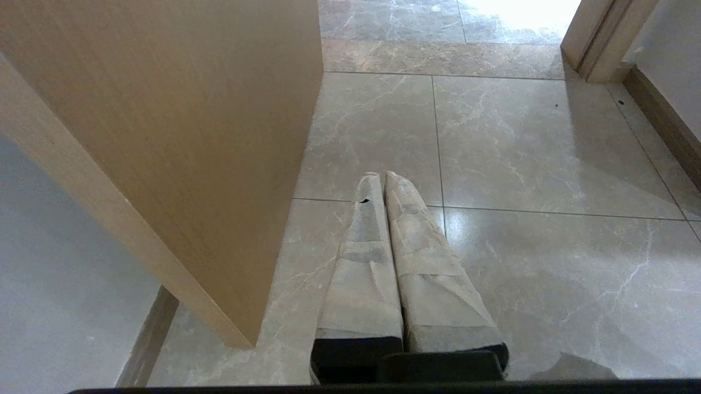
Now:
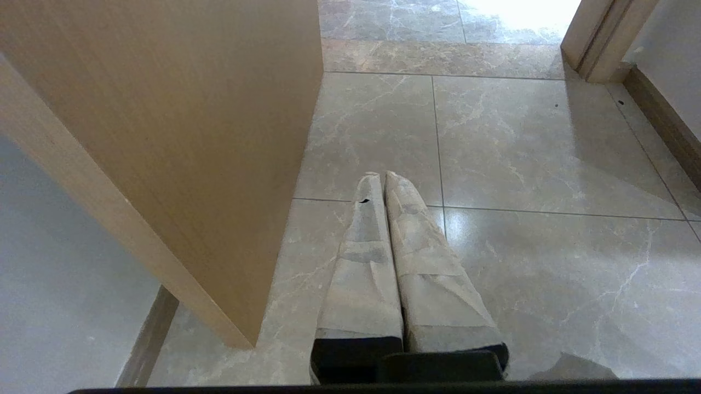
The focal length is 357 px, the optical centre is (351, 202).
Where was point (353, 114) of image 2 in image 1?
[357, 110]
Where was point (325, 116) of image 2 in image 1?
[327, 113]
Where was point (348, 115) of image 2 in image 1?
[351, 111]
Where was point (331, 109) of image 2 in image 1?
[333, 105]
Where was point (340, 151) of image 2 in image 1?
[344, 149]
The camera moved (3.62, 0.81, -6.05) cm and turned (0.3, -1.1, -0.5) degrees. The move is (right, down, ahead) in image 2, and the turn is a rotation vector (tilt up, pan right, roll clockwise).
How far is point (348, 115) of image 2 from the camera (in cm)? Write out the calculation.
Same point in image 1: (351, 111)
Lens distortion: small
Without the rotation = (351, 111) rotated by (-0.3, 1.1, 0.5) degrees = (359, 113)
Disparity in x = 359 - 348 = 11 px
Pixels from centre = 359 - 351 = 8 px
Depth = (focal length · move right - pixels from centre · move ahead) / disparity = (357 · 3.62 - 8 · (-6.05)) / 11 = (1292.34 - (-48.4)) / 11 = 1340.74 / 11 = 121.9 cm
